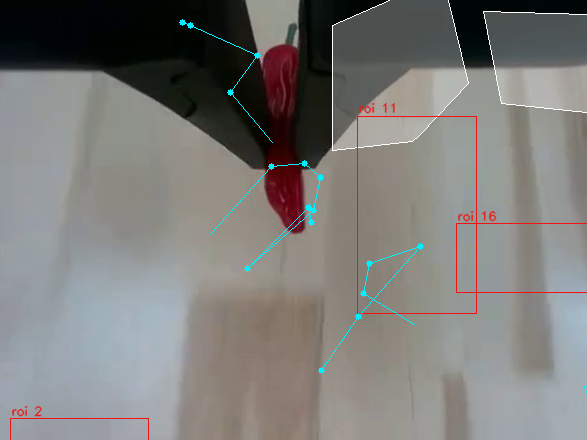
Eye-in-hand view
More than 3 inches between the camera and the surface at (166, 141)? Yes
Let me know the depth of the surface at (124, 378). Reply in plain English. 5.0 inches, roughly.
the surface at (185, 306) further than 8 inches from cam No
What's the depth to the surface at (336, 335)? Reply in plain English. Looks like 5.3 inches.
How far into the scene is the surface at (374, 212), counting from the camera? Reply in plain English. Approximately 5.7 inches.
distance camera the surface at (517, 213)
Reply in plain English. About 5.9 inches from the camera.
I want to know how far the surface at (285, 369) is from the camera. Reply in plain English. Roughly 5.1 inches from the viewpoint.
